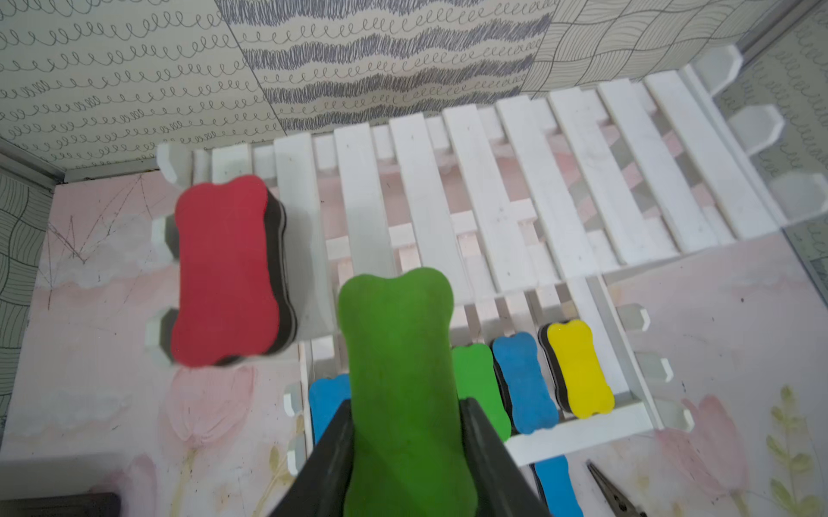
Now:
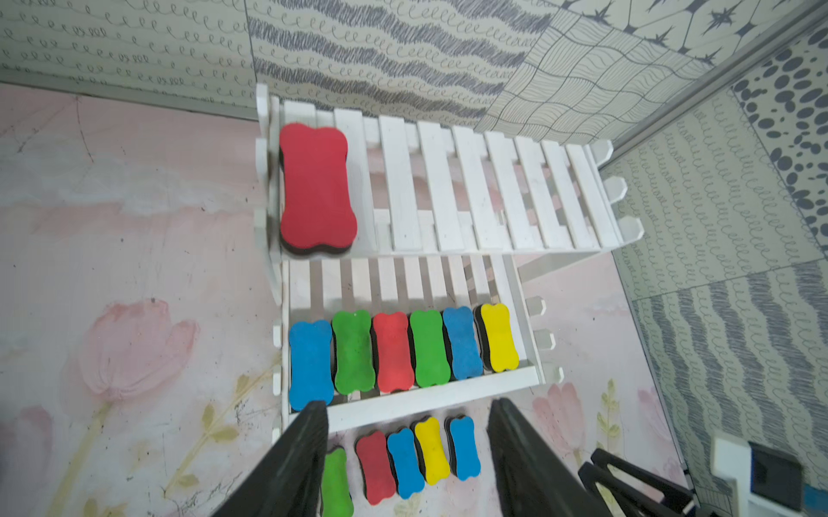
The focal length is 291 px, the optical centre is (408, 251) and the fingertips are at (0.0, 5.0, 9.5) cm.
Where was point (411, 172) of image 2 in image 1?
[382, 195]
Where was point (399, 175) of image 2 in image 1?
[363, 209]
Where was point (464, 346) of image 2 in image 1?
[528, 386]
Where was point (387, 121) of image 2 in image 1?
[345, 134]
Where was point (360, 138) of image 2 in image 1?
[308, 169]
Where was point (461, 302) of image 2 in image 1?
[520, 324]
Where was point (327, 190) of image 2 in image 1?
[234, 273]
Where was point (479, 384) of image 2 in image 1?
[558, 436]
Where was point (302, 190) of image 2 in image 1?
[201, 279]
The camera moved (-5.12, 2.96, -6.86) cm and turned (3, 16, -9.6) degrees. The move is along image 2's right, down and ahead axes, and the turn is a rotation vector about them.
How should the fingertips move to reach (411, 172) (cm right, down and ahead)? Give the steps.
Match in image 1: (382, 195)
Lens distortion: small
Without the rotation = (382, 195) rotated by (-3, -16, 9.6) degrees = (306, 197)
Shift in x = 306 - 411 = -105 px
Pixels from centre = 306 - 408 = -102 px
Depth = (focal length * move right - pixels from centre * move ahead) / shift = (291 * (-5.12) - (-102) * (-6.86)) / (-105) = (-1489.92 - 699.72) / (-105) = -2189.64 / (-105) = 20.9 cm
Right of the camera: about 0.2 cm
Down from the camera: about -5.4 cm
Offset = (right, down, depth) - fingertips = (0.2, -5.4, 20.9) - (0.0, 5.0, 9.5) = (0.2, -10.4, 11.4) cm
Between the fingers? no
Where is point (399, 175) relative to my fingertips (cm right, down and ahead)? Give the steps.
Match in image 1: (363, 209)
Lens distortion: small
Without the rotation = (363, 209) rotated by (-3, -16, 9.6) degrees = (282, 207)
Shift in x = 282 - 399 = -117 px
Pixels from centre = 282 - 408 = -126 px
Depth = (focal length * move right - pixels from centre * move ahead) / shift = (291 * (-5.12) - (-126) * (-6.86)) / (-117) = (-1489.92 - 864.36) / (-117) = -2354.28 / (-117) = 20.1 cm
Right of the camera: about -0.7 cm
Down from the camera: about -4.9 cm
Offset = (right, down, depth) - fingertips = (-0.7, -4.9, 20.1) - (0.0, 5.0, 9.5) = (-0.7, -9.9, 10.6) cm
Between the fingers? no
